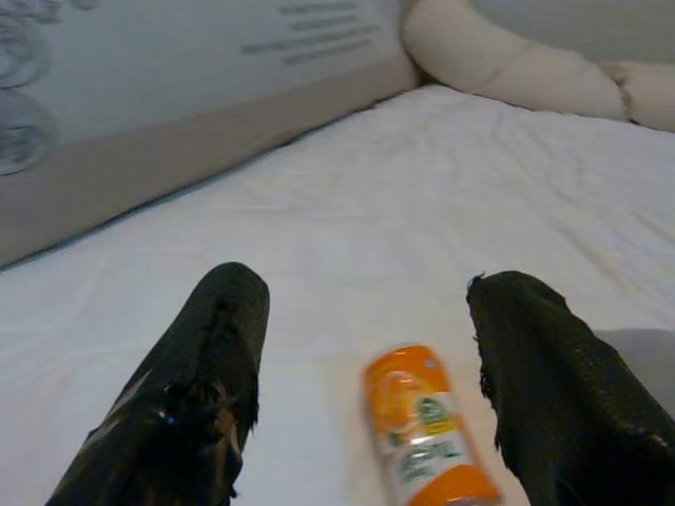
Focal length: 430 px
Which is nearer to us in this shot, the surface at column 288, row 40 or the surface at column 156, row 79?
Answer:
The surface at column 156, row 79
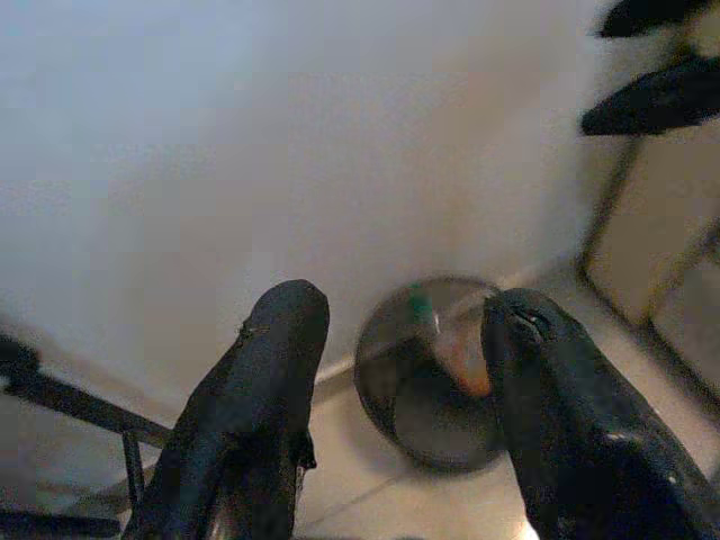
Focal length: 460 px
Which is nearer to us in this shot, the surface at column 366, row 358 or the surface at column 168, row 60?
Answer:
The surface at column 168, row 60
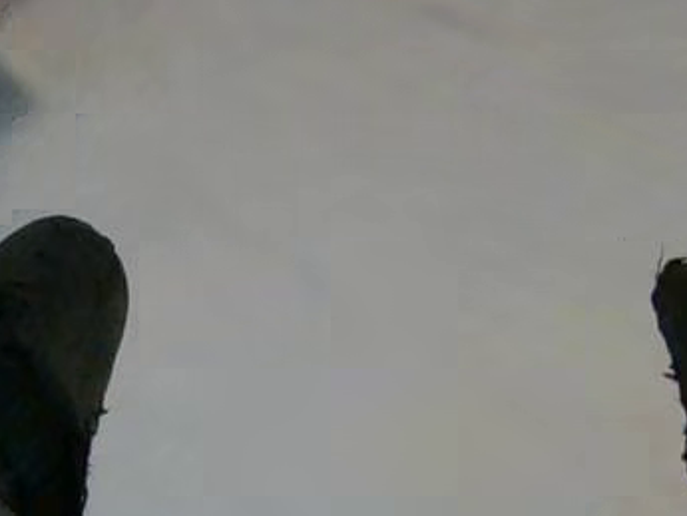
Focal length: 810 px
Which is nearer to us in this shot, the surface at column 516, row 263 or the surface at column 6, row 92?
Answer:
The surface at column 516, row 263
